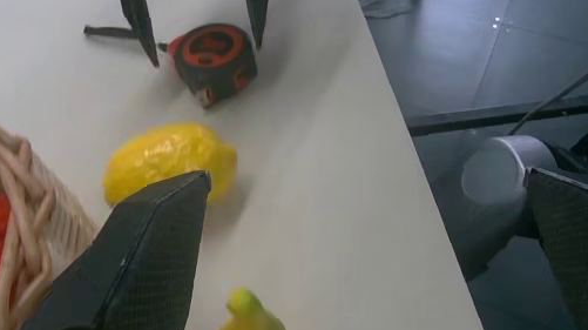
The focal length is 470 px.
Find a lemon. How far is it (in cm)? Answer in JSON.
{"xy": [173, 149], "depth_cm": 25.3}
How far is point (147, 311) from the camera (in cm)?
6.6
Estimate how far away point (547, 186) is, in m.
0.10
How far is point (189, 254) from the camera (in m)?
0.09
